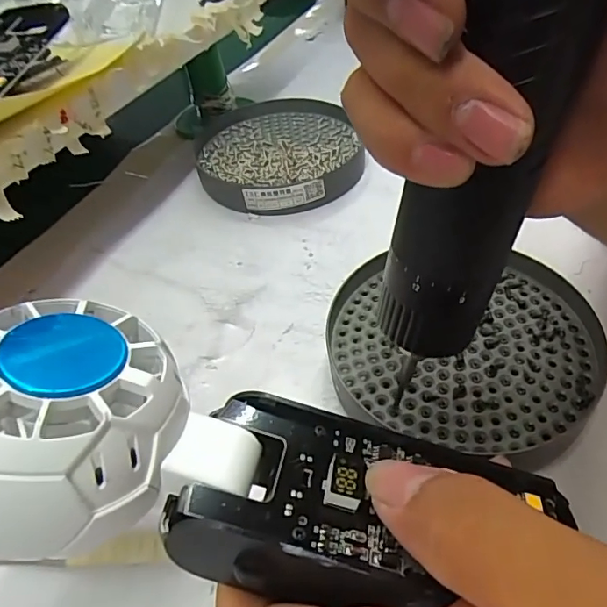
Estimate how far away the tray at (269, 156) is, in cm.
34.8
